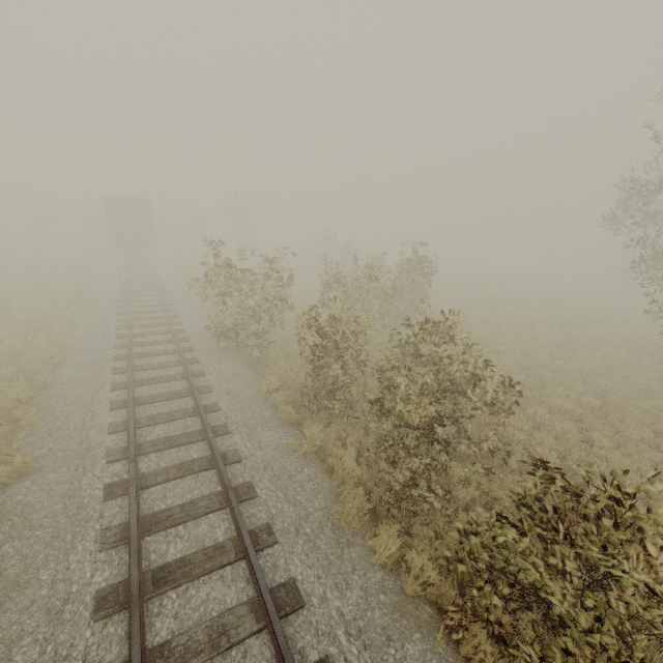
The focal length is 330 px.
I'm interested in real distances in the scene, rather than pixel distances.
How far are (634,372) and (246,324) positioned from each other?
56.4ft

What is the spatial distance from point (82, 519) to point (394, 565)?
535 cm

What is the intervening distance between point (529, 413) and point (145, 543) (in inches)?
418

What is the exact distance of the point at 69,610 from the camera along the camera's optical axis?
437 centimetres

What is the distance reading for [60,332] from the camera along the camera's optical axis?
13695mm

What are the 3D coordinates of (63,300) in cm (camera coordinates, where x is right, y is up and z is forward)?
(-1386, 158, 1716)

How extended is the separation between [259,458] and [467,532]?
4461 millimetres

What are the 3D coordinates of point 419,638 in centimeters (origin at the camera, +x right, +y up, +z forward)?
(120, -421, 454)

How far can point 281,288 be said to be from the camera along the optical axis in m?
12.3

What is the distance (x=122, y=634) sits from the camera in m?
4.16

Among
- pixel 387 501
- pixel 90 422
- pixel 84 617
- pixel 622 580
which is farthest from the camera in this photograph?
pixel 90 422

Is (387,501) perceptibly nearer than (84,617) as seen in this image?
No

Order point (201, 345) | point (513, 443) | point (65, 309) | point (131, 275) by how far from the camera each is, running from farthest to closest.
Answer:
1. point (131, 275)
2. point (65, 309)
3. point (201, 345)
4. point (513, 443)

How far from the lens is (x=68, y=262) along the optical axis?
26.5m

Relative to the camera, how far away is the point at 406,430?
592cm

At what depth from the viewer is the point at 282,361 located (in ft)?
42.5

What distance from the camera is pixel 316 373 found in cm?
859

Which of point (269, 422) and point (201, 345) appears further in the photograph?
point (201, 345)

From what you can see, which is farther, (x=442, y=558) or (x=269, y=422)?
(x=269, y=422)

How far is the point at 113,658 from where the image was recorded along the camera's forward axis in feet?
12.9

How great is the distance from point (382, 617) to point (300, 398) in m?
5.86
